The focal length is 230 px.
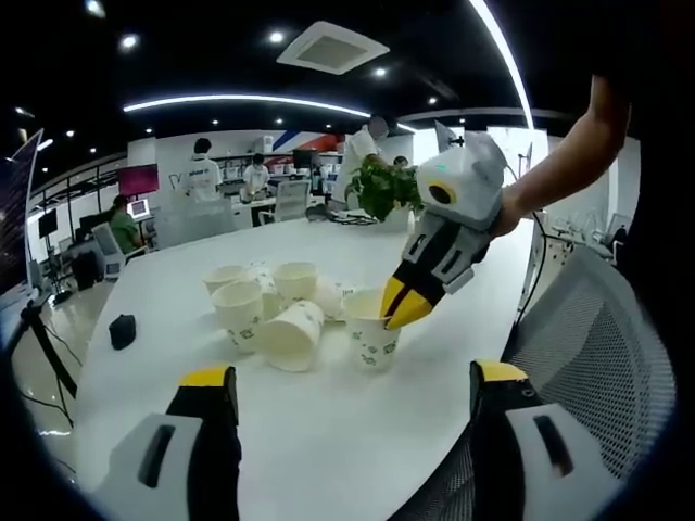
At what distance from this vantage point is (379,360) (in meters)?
0.244

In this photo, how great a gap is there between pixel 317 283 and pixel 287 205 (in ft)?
7.565

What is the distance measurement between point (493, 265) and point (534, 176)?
41.6 cm

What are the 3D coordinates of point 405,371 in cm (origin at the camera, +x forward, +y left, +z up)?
(25.2, -6.5, -13.6)

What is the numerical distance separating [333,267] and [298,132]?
19.717 ft

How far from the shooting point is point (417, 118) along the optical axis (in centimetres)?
485.3

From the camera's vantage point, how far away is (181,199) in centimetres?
181.2

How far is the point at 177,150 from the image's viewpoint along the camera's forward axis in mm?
3267

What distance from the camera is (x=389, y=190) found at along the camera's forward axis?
2.751 feet

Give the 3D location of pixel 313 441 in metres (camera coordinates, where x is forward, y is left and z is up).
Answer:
(0.165, 0.037, -0.170)

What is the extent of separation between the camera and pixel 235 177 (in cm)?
438.8

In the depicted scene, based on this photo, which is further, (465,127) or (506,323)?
(465,127)

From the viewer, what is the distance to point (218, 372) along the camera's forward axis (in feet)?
0.279

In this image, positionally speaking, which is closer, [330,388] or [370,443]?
[370,443]

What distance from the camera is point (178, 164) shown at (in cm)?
337.1

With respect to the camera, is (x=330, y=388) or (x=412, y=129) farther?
(x=412, y=129)

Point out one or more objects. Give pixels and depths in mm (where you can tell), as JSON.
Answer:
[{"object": "potted plant", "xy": [386, 185], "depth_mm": 833}, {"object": "grey mesh chair", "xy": [586, 358]}, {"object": "white table", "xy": [326, 434], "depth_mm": 173}]

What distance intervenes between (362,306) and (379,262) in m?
0.356
